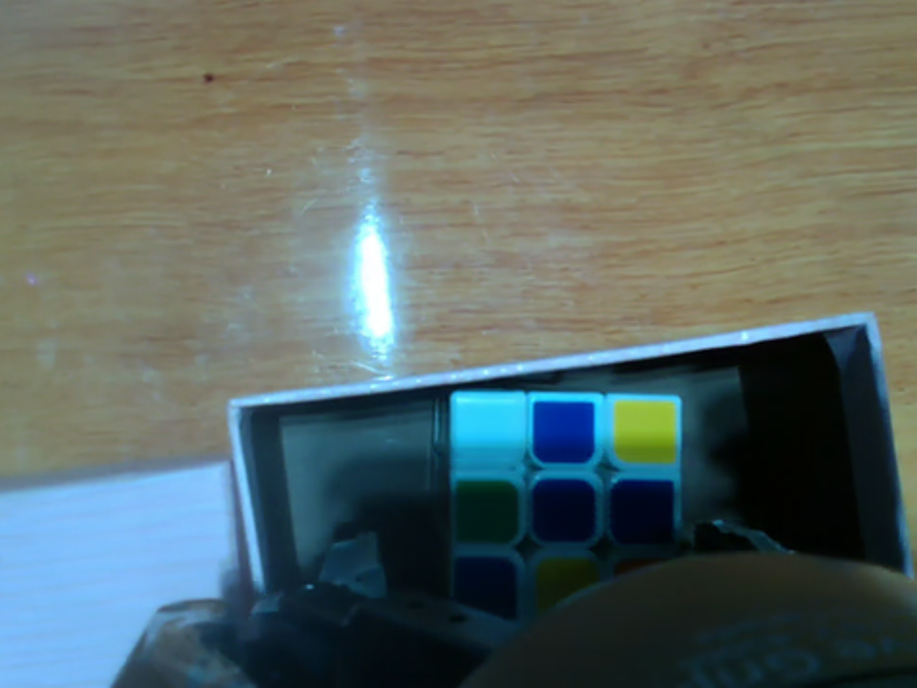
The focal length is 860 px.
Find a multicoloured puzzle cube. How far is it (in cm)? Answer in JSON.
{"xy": [564, 455], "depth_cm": 20.4}
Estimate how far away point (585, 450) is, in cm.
20.4
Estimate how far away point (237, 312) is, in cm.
26.4
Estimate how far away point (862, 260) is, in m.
0.267
